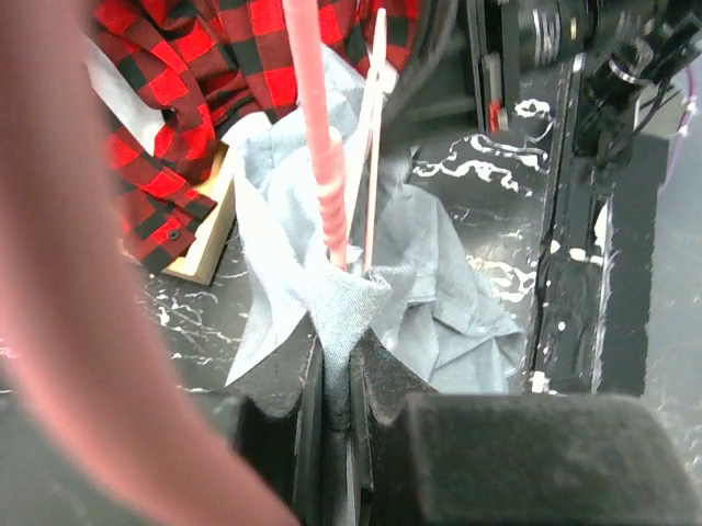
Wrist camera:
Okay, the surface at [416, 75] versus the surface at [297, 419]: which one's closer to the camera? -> The surface at [297, 419]
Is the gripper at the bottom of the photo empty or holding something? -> Holding fabric
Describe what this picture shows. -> A robot gripper pinches a light blue-grey garment above a black marbled surface, with a red and black checked garment beside it and other robot parts nearby.
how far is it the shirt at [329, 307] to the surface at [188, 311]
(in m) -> 0.438 meters
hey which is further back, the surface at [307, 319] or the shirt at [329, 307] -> The surface at [307, 319]
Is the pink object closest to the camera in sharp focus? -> No, it's blurry
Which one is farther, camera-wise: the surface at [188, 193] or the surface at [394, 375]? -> The surface at [188, 193]
